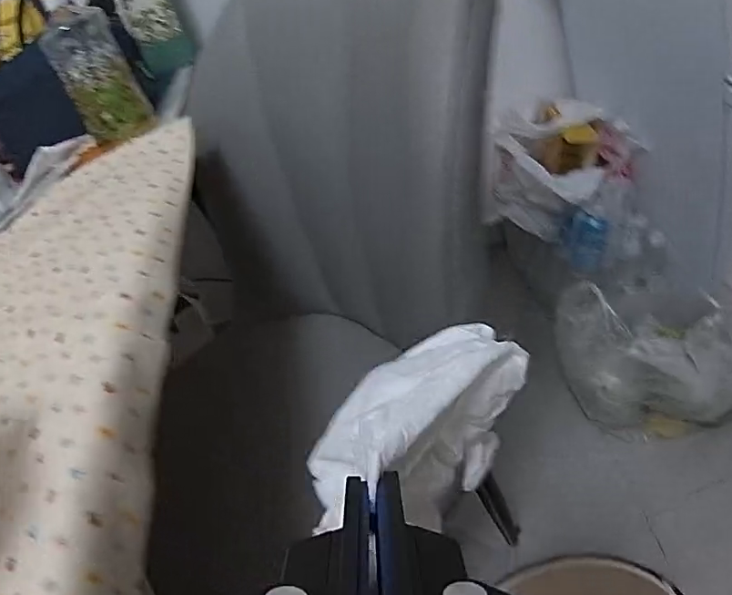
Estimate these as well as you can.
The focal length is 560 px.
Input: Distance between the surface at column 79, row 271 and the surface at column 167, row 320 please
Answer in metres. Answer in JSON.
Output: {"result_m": 0.107}
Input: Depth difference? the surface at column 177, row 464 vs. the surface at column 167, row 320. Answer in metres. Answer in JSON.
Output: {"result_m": 0.245}
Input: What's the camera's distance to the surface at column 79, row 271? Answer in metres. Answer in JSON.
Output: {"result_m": 0.420}
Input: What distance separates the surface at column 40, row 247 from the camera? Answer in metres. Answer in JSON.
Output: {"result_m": 0.499}
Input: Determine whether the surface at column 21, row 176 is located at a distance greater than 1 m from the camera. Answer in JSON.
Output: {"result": false}
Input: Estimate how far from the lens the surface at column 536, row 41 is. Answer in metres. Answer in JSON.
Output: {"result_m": 1.068}
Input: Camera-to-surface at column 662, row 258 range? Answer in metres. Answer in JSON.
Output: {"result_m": 0.988}
